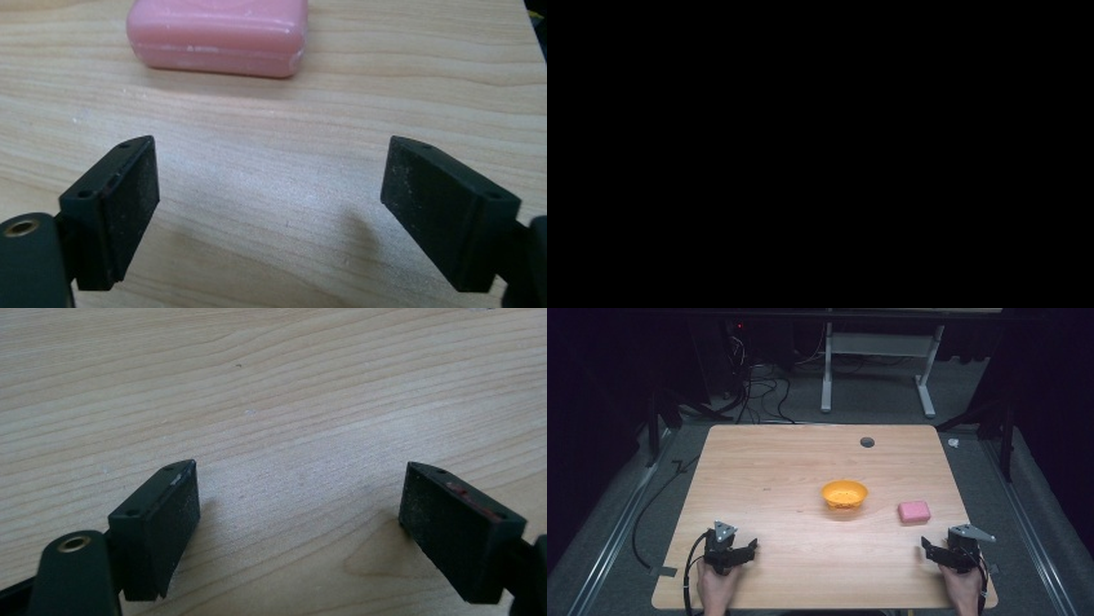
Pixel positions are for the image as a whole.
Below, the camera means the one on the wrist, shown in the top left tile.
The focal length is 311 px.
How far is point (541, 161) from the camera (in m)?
0.12
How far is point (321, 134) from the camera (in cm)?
13.1
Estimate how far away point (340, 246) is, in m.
0.11
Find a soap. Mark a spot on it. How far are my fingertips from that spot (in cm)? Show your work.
Where the fingertips would meet: pixel (269, 160), depth ≈ 11.2 cm
Soap: pixel (221, 17), depth ≈ 12.8 cm
Ahead = object depth − fingertip depth = 12.8 − 11.2 = 1.6 cm
Right of the fingertips ≈ -1.8 cm
Down from the fingertips ≈ -5.8 cm
Total distance = √(ahead² + right² + down²) = √(1.6² + (-1.8)² + (-5.8)²) = 6.3 cm
